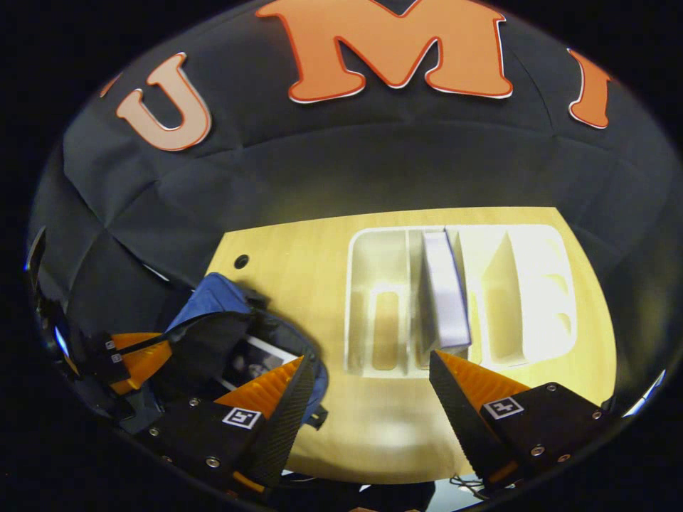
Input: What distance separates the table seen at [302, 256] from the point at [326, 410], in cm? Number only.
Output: 41.3
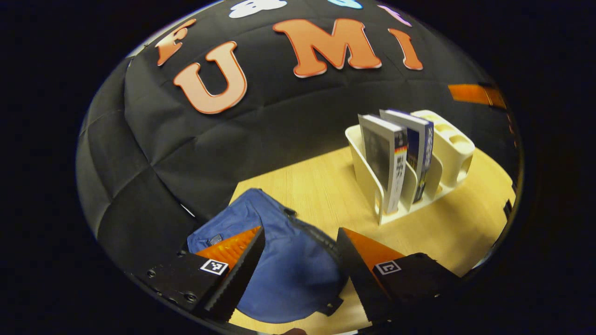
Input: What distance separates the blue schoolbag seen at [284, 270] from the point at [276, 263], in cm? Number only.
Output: 2.5
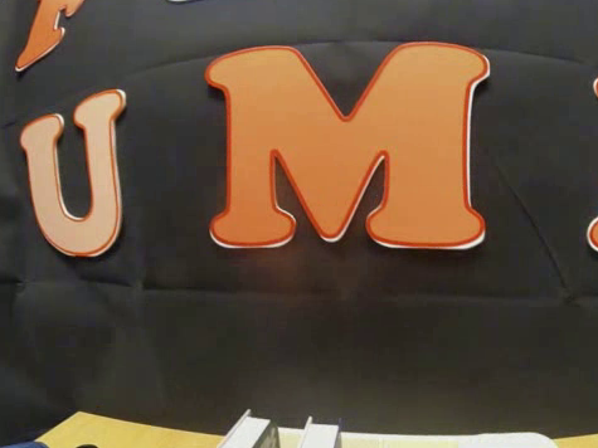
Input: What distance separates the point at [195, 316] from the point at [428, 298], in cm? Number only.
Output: 34.1
